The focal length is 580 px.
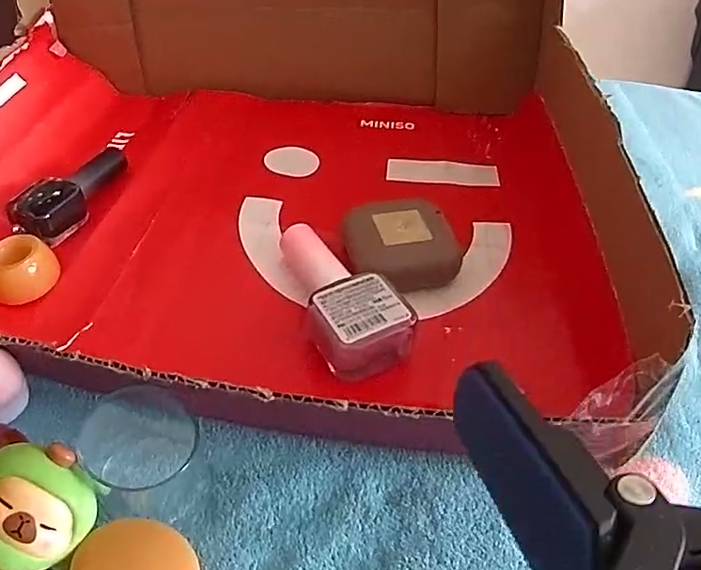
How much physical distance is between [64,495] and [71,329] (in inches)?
3.80

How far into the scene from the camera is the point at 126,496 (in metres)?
0.177

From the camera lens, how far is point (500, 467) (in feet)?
0.328

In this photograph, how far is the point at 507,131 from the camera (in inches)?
14.11

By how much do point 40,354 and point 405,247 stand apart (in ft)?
0.493

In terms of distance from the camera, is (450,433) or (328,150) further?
(328,150)

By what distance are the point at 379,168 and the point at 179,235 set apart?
12.4 cm

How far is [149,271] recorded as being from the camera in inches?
9.92

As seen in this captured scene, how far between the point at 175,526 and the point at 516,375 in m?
0.134

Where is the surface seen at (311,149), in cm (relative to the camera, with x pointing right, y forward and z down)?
(-2.3, 34.1, -8.1)

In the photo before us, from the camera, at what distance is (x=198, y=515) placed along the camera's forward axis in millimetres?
175

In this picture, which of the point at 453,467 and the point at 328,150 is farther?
the point at 328,150

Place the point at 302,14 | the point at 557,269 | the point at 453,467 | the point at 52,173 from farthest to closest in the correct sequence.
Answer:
the point at 302,14, the point at 52,173, the point at 557,269, the point at 453,467

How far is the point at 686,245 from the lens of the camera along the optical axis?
284 millimetres

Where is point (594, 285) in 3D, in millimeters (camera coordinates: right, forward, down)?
(101, 224, 3)

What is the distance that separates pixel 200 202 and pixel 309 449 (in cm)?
15.3

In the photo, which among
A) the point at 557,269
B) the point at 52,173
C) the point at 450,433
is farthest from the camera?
the point at 52,173

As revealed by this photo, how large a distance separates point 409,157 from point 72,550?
0.899ft

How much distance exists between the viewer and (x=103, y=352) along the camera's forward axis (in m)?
0.214

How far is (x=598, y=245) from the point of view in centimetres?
23.2

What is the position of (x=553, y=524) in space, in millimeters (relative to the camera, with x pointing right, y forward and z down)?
(33, 81, 37)

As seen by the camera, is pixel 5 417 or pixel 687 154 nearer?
pixel 5 417

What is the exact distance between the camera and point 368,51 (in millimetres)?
355
